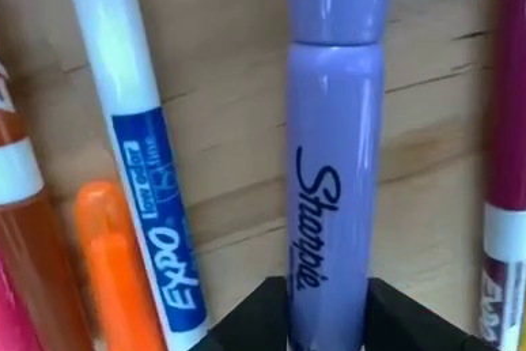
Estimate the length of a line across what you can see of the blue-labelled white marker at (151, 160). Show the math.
Actual span ≈ 1.1 cm
Edges: (119, 168), (173, 155)
Span in pixels = √((173 - 119)² + (168 - 155)²) = 56 px
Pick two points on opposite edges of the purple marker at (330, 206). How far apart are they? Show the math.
Actual span ≈ 1.6 cm
Edges: (287, 206), (374, 207)
Span in pixels = √((374 - 287)² + (207 - 206)²) = 87 px
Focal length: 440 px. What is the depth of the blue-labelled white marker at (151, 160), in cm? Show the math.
Depth = focal length × actual span / span in pixels = 440 × 1.1 / 56 = 8.6 cm
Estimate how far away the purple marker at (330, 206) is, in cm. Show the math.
Depth = focal length × actual span / span in pixels = 440 × 1.6 / 87 = 8.1 cm
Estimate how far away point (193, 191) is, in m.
0.10
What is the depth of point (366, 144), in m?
0.07
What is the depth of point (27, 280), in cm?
9.5
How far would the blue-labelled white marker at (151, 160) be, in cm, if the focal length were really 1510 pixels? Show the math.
Depth = focal length × actual span / span in pixels = 1510 × 1.1 / 56 = 29.7 cm
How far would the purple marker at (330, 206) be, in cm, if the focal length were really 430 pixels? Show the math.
Depth = focal length × actual span / span in pixels = 430 × 1.6 / 87 = 7.9 cm
